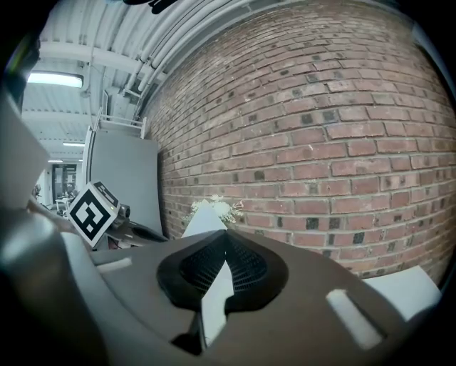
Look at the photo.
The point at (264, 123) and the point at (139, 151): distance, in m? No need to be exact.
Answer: around 0.85 m
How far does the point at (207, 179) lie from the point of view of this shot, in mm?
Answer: around 547 mm
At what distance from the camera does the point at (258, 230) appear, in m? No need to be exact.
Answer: around 0.40 m
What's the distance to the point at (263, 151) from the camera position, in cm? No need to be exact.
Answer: around 39 cm
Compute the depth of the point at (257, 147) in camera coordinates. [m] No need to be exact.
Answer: around 0.40 m
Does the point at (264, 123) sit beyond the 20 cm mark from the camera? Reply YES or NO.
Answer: YES
